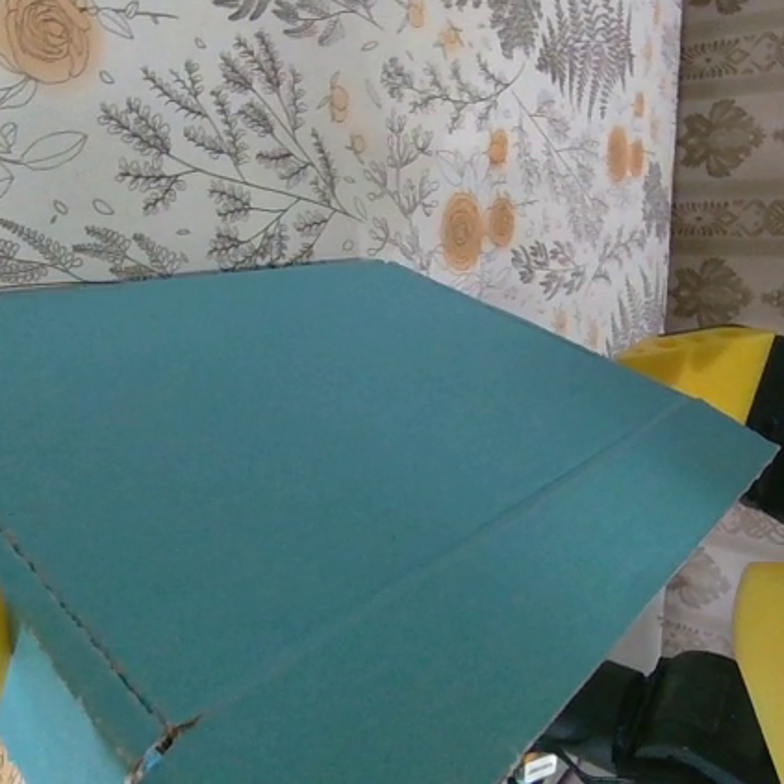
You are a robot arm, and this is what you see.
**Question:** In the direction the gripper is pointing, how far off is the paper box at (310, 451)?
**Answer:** 50 millimeters

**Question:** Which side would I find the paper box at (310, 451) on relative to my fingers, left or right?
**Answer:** left

